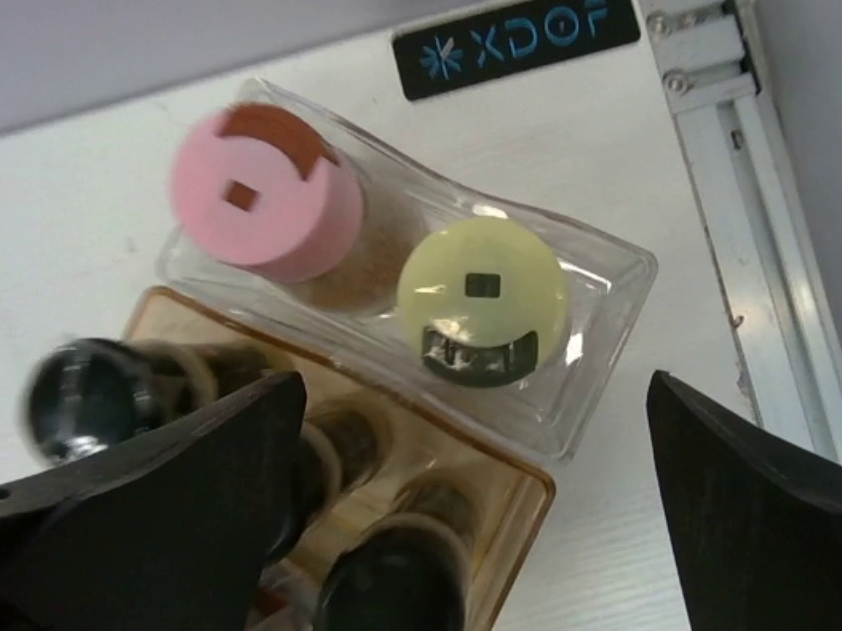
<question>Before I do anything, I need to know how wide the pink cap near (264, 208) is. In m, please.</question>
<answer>about 0.058 m</answer>
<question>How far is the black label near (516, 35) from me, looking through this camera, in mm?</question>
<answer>about 293 mm</answer>
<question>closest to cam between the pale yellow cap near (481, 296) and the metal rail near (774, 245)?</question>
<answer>the pale yellow cap</answer>
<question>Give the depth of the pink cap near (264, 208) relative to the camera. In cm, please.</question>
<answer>about 18.1 cm</answer>
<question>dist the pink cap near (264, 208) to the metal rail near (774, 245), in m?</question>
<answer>about 0.234 m</answer>
